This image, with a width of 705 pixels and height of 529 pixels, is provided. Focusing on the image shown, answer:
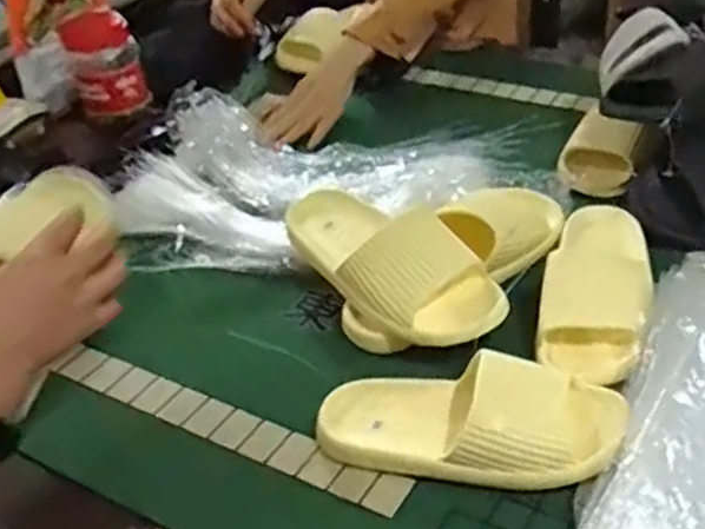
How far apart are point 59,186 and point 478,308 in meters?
0.376

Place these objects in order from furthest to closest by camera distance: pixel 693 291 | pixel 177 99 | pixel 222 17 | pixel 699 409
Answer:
pixel 222 17 → pixel 177 99 → pixel 693 291 → pixel 699 409

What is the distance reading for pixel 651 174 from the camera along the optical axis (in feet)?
2.616

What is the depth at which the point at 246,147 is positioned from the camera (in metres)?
0.957

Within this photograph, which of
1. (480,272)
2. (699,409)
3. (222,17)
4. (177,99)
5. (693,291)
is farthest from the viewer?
(222,17)

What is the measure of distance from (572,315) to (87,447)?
1.442ft

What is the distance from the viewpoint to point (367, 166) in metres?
0.925

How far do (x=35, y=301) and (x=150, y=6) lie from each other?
0.790 metres

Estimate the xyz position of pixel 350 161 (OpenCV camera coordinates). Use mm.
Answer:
(1, -114, 927)

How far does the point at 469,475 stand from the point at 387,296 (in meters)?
0.188

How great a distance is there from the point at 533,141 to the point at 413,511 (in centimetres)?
54.2

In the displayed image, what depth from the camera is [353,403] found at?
66.4cm

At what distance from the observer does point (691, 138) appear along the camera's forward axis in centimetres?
79.1

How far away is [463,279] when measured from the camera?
0.715 meters

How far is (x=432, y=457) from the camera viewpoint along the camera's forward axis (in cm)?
61.2

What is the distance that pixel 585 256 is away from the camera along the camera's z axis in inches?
29.99

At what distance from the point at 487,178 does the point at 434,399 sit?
336mm

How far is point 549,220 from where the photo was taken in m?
0.791

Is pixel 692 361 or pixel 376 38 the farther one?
pixel 376 38

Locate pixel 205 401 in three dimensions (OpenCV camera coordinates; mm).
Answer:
(-126, 120, 712)

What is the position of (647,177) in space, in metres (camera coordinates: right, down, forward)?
(0.302, -0.089, 0.802)

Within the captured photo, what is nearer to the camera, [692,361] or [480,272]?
[692,361]

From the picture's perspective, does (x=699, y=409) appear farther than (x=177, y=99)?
No
